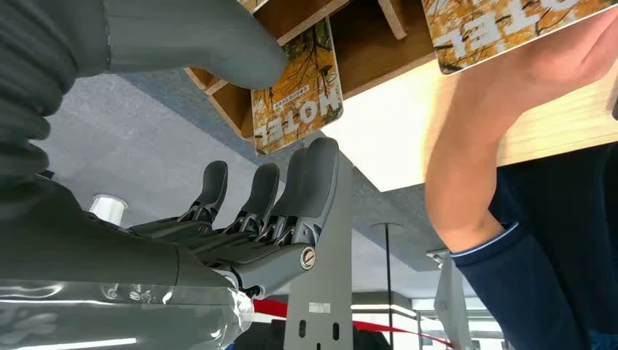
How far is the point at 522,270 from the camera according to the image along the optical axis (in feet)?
1.222

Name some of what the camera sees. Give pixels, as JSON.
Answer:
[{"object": "card", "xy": [295, 95]}]
